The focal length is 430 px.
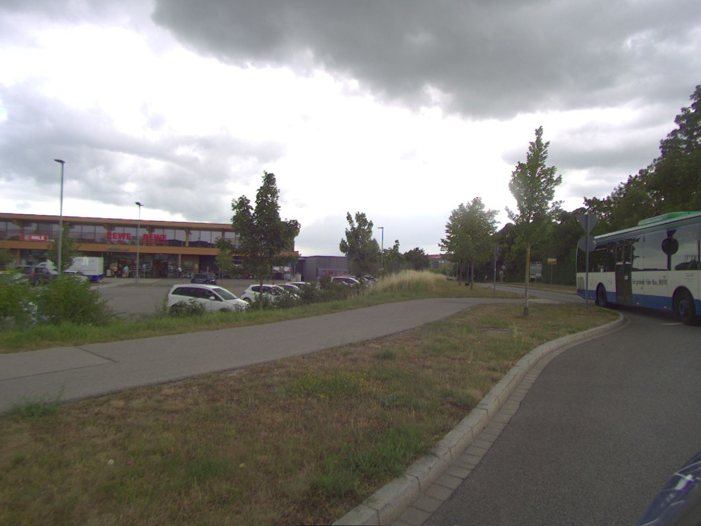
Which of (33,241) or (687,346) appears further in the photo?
(33,241)

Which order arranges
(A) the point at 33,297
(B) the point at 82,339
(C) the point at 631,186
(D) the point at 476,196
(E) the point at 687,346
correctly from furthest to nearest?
(C) the point at 631,186, (D) the point at 476,196, (A) the point at 33,297, (E) the point at 687,346, (B) the point at 82,339

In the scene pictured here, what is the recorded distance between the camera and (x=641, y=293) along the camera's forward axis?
49.4 ft

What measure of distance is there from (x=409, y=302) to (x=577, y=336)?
776 cm

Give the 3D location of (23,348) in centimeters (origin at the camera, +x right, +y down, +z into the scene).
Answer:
(-508, 127, 663)

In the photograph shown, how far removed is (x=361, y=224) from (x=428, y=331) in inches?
916

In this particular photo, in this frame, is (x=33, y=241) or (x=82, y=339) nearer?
(x=82, y=339)

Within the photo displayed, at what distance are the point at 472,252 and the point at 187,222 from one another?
4907 cm

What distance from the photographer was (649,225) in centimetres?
1464

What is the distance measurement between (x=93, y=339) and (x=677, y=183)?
42.6m

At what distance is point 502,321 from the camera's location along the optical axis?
36.1ft

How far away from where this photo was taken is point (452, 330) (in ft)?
30.7

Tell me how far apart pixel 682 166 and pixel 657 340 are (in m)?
29.0

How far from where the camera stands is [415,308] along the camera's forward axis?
14.2m

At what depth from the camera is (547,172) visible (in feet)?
40.0

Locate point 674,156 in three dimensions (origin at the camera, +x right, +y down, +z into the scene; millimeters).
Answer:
(23716, -7528, 32416)

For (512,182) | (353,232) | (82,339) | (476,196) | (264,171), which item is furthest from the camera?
(353,232)

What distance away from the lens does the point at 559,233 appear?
57.0 m

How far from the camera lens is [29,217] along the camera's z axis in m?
59.7

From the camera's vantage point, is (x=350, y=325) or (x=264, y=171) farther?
(x=264, y=171)

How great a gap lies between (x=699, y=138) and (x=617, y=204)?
19057mm

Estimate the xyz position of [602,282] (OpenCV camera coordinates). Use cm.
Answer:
(1064, 79, 1870)

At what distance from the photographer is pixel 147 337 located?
308 inches
